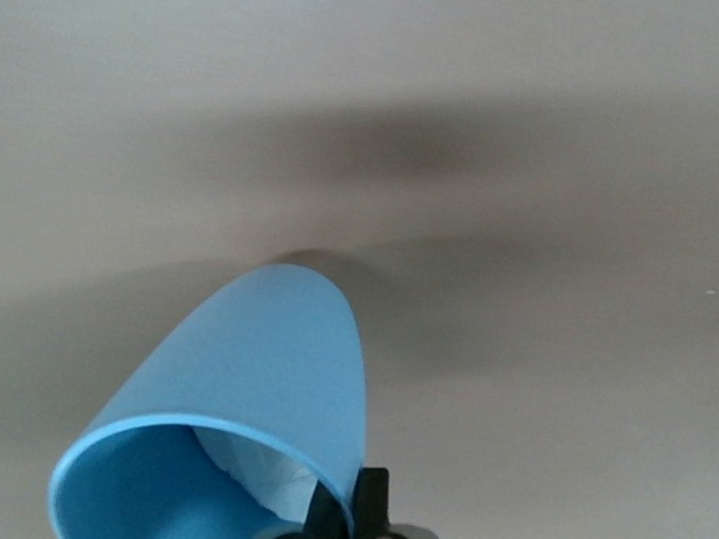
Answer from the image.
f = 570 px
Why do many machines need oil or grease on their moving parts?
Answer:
Oil or grease reduces friction, so the parts move smoothly and wear out more slowly.
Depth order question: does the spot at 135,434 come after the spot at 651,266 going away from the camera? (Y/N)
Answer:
N
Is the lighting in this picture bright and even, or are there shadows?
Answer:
The lighting is rather dim, with soft, dark shadows across the pale surface.
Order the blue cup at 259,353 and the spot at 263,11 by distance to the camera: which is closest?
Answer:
The blue cup at 259,353
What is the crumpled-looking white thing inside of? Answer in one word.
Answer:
Cup
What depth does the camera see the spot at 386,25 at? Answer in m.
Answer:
0.229 m
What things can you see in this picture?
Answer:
A blue cup with something white inside it, black gripper parts at the bottom edge, and a plain pale surface.
